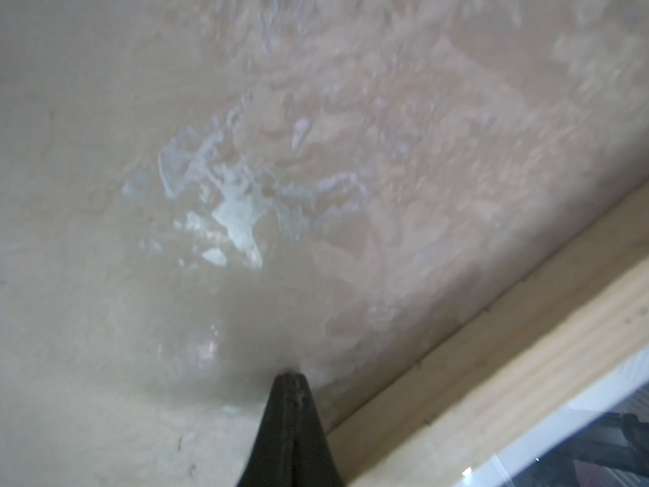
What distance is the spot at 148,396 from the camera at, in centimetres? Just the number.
9

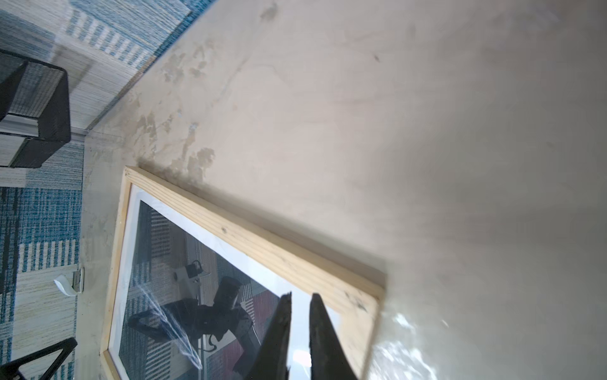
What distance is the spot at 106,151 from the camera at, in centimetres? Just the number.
50

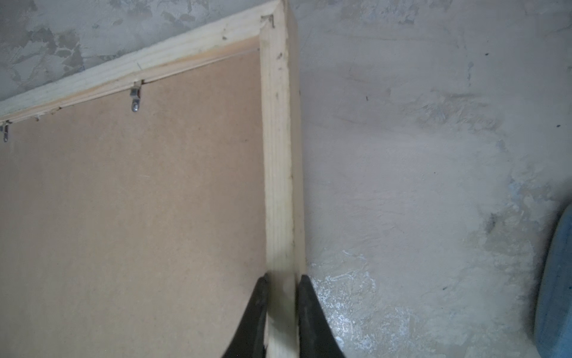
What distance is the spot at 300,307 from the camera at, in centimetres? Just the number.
8

